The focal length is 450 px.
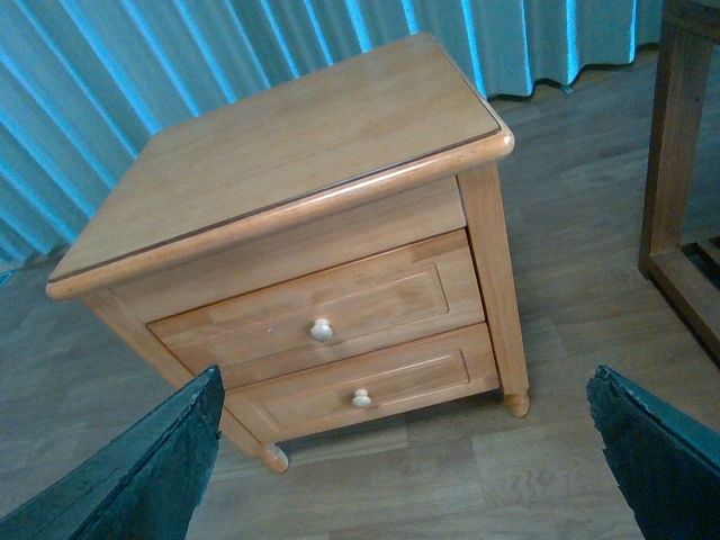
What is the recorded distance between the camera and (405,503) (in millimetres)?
660

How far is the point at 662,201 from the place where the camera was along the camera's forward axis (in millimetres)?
680

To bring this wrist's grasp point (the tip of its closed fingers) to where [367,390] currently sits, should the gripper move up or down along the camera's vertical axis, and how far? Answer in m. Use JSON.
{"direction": "down", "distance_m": 0.135}

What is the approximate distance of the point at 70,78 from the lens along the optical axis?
126.6cm

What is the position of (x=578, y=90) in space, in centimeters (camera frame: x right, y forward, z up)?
(65.2, 132.9, 55.5)

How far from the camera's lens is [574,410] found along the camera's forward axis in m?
0.675

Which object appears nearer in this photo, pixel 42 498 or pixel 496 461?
pixel 42 498

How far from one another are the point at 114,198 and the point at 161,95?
92.8cm

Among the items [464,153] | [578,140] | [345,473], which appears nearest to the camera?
[464,153]

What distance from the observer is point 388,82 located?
1.791 feet

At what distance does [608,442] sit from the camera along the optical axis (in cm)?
9.1

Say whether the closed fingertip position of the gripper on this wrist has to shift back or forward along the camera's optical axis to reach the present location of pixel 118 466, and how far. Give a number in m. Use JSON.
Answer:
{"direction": "back", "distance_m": 0.032}

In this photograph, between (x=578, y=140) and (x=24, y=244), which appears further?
(x=24, y=244)

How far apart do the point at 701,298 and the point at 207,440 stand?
0.791 m

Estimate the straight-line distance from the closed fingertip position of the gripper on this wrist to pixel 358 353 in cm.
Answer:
46.7

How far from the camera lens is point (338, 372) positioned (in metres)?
0.582

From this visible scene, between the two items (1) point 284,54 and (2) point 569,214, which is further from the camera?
(1) point 284,54

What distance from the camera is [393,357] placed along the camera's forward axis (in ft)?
1.863

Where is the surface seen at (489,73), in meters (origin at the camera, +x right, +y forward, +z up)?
(0.395, 1.361, 0.619)

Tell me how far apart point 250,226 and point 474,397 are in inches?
19.92

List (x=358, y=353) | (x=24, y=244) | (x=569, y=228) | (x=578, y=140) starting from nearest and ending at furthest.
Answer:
(x=358, y=353) → (x=569, y=228) → (x=578, y=140) → (x=24, y=244)

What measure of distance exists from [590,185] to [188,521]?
1.117 meters

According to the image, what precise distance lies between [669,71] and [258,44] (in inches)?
41.55

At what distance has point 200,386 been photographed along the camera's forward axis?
9.1cm

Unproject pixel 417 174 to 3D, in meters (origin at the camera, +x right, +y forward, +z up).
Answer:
(0.049, 0.386, 0.087)

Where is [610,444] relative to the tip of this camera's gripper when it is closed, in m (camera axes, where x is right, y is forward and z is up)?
(0.043, -0.010, -0.012)

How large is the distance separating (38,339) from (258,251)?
49.32 inches
